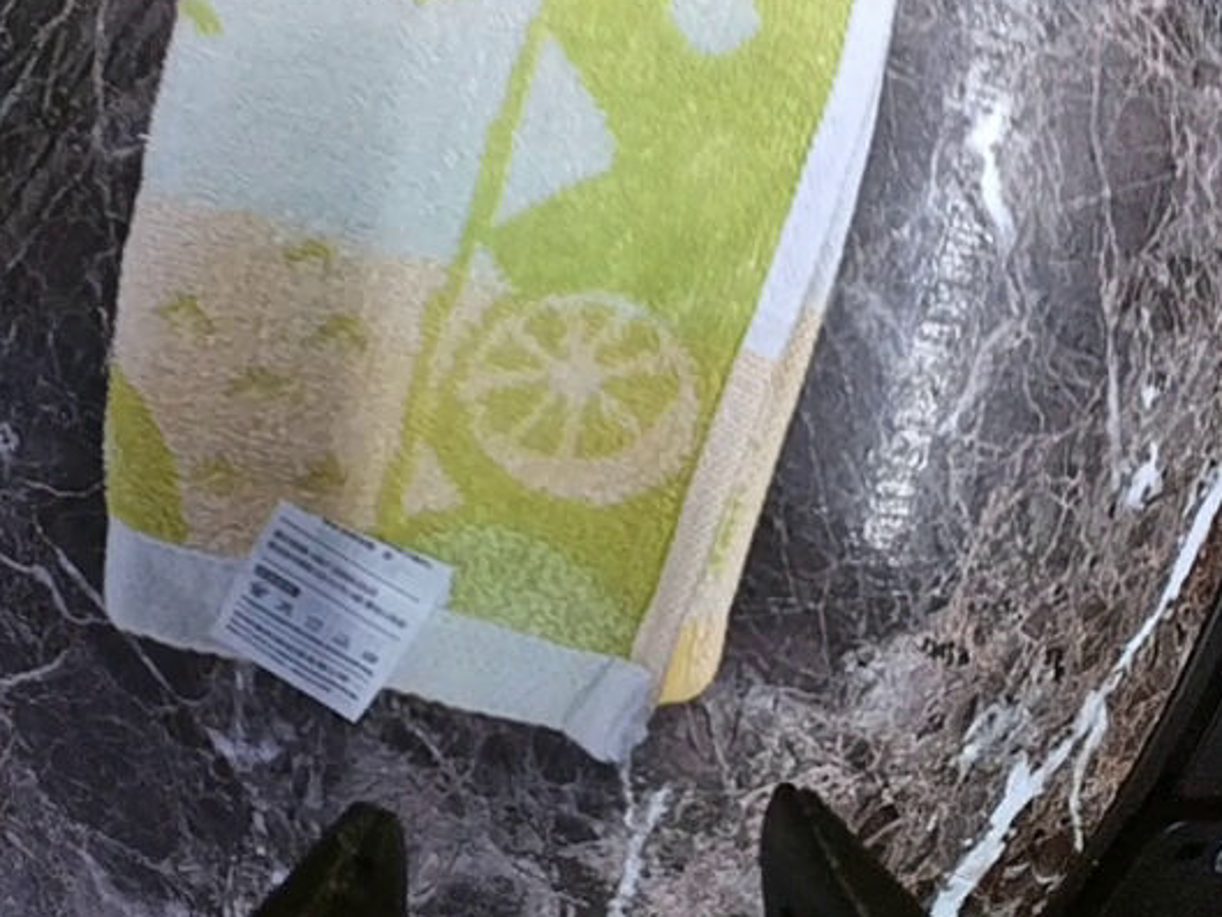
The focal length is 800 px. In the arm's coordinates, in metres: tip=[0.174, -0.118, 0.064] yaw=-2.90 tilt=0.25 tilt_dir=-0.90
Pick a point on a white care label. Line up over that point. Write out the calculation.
White care label: pixel (332, 603)
Spot straight below the gripper: (606, 683)
Gap right in the image ~ -0.045 m
Gap up in the image ~ 0.016 m
Image right, in the arm's axes = (cos(yaw), sin(yaw)) = (cos(-2.90), sin(-2.90)) = (-0.971, -0.239)
Image up, in the arm's axes = (-sin(yaw), cos(yaw)) = (0.239, -0.971)
Move = gap right * image right + gap up * image up = -0.045 * (-0.971, -0.239) + 0.016 * (0.239, -0.971) = (0.048, -0.005) m
Target = tip + move = (0.174, -0.118) + (0.048, -0.005) = (0.222, -0.123) m
Distance to move = sqrt(0.048**2 + (-0.005)**2) = 0.048 m
Lined up already (within 0.02 m)? 0.048 >= 0.02, so no
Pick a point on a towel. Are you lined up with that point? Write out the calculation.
Towel: pixel (505, 156)
Spot straight below the gripper: (606, 683)
Gap right in the image ~ -0.014 m
Gap up in the image ~ 0.088 m
Image right, in the arm's axes = (cos(yaw), sin(yaw)) = (cos(-2.90), sin(-2.90)) = (-0.971, -0.239)
Image up, in the arm's axes = (-sin(yaw), cos(yaw)) = (0.239, -0.971)
Move = gap right * image right + gap up * image up = -0.014 * (-0.971, -0.239) + 0.088 * (0.239, -0.971) = (0.035, -0.082) m
Target = tip + move = (0.174, -0.118) + (0.035, -0.082) = (0.209, -0.200) m
Distance to move = sqrt(0.035**2 + (-0.082)**2) = 0.089 m
Lined up (within 0.02 m)? 0.089 >= 0.02, so no
